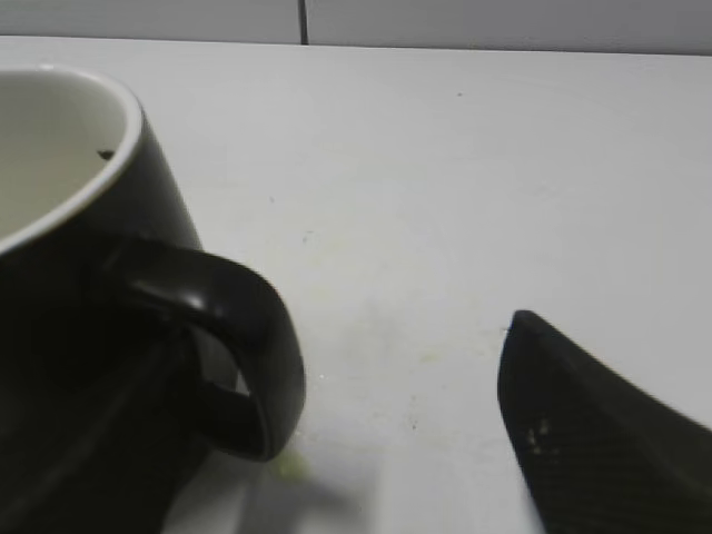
Operator: In three-dimensional space, how far apart are the spot at (230, 29) and the black mug seen at (78, 279) (cm)? No need to be exact. Number only.
Robot: 30
Operator: So how far away from us is the black mug seen at (78, 279) in this picture (cm)? No need to be exact. Number only.
Robot: 9
Operator: From the viewpoint of this shot, is the spot at (49, 90) under 9.8 centimeters away? (Y/N)
Robot: N
Operator: The spot at (247, 45) to the spot at (508, 465), how far (cm)? No need to be exact. Number only.
Robot: 29
